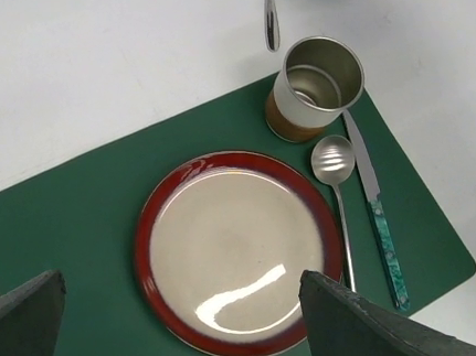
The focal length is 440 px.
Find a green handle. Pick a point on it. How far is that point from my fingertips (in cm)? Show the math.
Where the fingertips would meet: at (181, 280), depth ≈ 14.9 cm
Green handle: at (400, 295), depth ≈ 43.1 cm
Forward = object depth − fingertip depth = 43.1 − 14.9 = 28.2 cm
Right of the fingertips ≈ 21.6 cm
Down from the fingertips ≈ 4.8 cm
Total distance = √(forward² + right² + down²) = √(28.2² + 21.6² + 4.8²) = 35.8 cm
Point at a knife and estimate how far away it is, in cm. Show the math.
Pixel: (368, 176)
Edges: (350, 114), (404, 310)
Span in pixels = √((404 − 350)² + (310 − 114)²) = 203 px
Physical span ≈ 21.6 cm
Distance from the camera = focal length × physical span / span in pixels = 440 × 21.6 / 203 = 46.8 cm
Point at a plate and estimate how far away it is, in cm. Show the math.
Pixel: (233, 226)
Edges: (184, 341), (286, 165)
Span in pixels = √((286 − 184)² + (341 − 165)²) = 203 px
Physical span ≈ 20.0 cm
Distance from the camera = focal length × physical span / span in pixels = 440 × 20.0 / 203 = 43.3 cm
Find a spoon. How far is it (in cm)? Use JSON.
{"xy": [331, 157], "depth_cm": 44.5}
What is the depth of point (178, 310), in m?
0.401
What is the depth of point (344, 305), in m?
0.110
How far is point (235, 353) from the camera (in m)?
0.390
